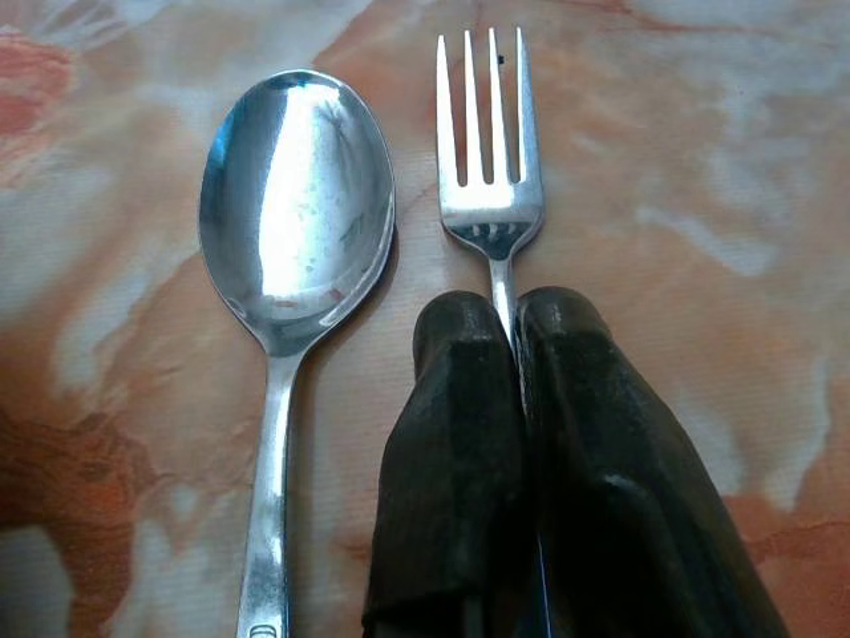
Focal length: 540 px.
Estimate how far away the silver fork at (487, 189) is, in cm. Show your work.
True span ≈ 2.3 cm
Opposite edges: (440, 194), (540, 184)
Span in the image = √((540 - 440)² + (194 - 184)²) = 100 px
Distance = focal length × true span / span in the image = 540 × 2.3 / 100 = 12.4 cm
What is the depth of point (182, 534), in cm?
9.3
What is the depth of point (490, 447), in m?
0.063
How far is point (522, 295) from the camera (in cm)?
11.1
